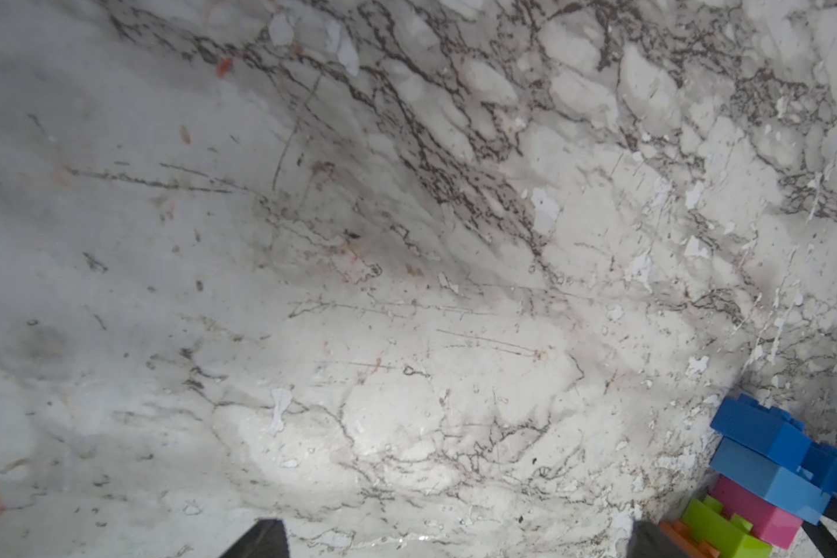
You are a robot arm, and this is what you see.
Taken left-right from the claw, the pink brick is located 7 inches right.
